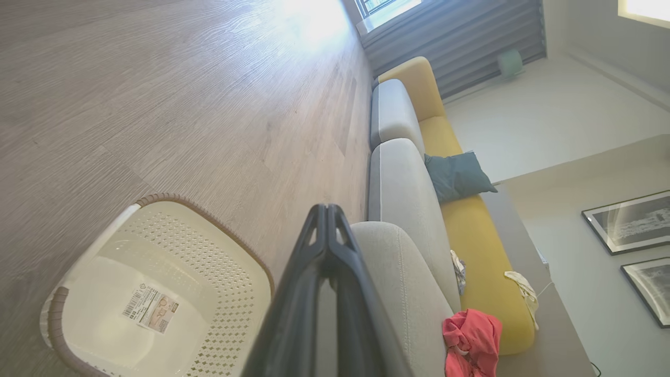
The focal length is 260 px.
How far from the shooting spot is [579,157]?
6.641ft

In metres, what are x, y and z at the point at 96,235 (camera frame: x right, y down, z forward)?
(-0.370, 0.085, 0.389)

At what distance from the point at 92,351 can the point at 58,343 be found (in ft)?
0.514

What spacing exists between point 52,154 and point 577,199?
117.39 inches

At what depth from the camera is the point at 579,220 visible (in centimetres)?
193.6

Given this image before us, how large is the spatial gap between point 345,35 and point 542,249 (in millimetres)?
2515

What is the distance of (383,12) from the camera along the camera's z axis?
3095 millimetres

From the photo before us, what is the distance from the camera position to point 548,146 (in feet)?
7.346

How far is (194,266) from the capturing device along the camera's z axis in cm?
47.9

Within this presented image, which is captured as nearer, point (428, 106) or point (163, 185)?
point (163, 185)

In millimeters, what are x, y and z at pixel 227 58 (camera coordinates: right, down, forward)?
(-331, -389, 805)

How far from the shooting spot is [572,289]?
1.658m

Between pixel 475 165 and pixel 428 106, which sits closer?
pixel 475 165

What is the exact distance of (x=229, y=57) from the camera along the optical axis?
812mm

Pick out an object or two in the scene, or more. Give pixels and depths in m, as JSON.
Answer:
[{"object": "clothing", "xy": [470, 335], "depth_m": 0.589}, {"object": "yellow back cushion", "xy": [470, 230], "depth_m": 1.602}, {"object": "dark blue-green pillow", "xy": [457, 175], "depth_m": 1.869}]

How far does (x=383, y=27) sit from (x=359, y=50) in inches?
21.56

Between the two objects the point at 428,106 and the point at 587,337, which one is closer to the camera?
the point at 587,337

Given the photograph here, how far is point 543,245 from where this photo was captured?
1.942 metres
